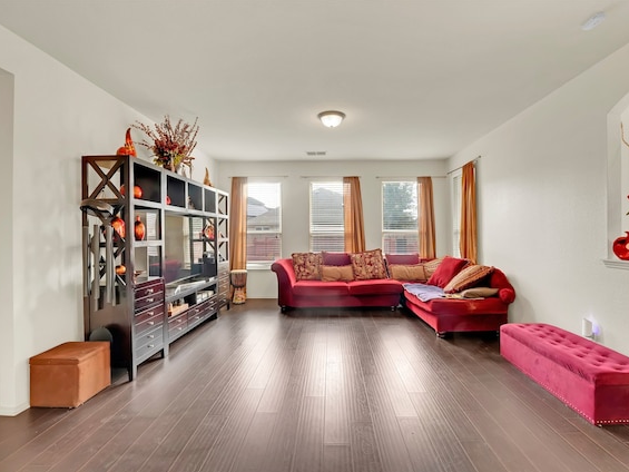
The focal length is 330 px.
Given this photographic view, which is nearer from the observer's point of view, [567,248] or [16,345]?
[16,345]

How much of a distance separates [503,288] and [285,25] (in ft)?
12.1

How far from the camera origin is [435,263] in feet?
19.2

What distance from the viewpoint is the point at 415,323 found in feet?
15.3

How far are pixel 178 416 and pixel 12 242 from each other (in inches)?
66.0

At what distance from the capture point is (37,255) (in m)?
2.59

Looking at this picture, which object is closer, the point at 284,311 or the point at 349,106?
the point at 349,106

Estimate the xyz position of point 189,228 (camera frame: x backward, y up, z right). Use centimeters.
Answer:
(-488, 10, -179)

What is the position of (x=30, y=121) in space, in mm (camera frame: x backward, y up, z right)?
(-2540, 840, -2083)

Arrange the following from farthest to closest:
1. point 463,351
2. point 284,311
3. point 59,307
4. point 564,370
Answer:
1. point 284,311
2. point 463,351
3. point 59,307
4. point 564,370

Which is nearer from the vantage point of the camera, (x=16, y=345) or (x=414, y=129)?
(x=16, y=345)

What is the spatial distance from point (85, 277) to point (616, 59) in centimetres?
462

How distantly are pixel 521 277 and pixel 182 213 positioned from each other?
418cm

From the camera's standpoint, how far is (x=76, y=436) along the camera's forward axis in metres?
2.13

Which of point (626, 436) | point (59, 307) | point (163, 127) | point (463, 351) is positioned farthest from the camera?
point (163, 127)

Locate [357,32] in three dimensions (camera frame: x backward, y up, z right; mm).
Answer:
(-2301, 1414, 307)

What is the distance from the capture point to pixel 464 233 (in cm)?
541

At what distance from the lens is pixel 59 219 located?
2787 mm

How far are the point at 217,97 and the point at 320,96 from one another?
106 cm

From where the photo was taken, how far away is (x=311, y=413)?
2.30 metres

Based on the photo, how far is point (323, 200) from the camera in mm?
6561

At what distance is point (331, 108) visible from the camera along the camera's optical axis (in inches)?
148

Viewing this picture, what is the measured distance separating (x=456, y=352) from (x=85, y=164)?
13.1 ft
